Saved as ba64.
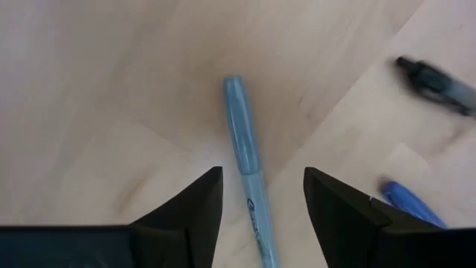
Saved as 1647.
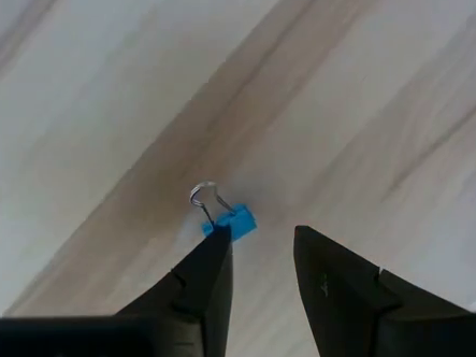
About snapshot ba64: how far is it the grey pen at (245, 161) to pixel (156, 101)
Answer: 6.3 centimeters
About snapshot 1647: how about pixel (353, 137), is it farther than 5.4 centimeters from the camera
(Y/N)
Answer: Y
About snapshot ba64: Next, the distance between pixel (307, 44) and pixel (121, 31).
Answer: 10.2 centimeters
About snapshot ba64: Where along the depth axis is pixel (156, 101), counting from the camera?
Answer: 14.0 centimeters
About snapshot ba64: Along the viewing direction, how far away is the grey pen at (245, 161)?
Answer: 13.6 centimeters
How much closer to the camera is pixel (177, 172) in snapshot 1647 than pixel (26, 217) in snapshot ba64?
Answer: 6.2 centimeters
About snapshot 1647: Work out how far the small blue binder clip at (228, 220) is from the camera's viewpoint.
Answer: 10.4 centimeters
